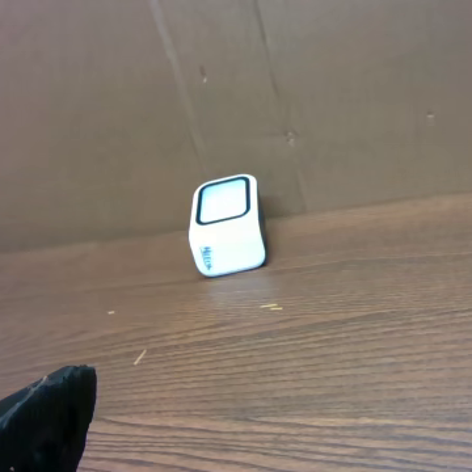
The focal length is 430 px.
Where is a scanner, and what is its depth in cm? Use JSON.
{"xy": [228, 227], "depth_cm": 52.6}
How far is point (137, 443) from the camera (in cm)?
33.1
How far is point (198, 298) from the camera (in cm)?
50.7
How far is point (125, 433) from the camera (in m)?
0.34
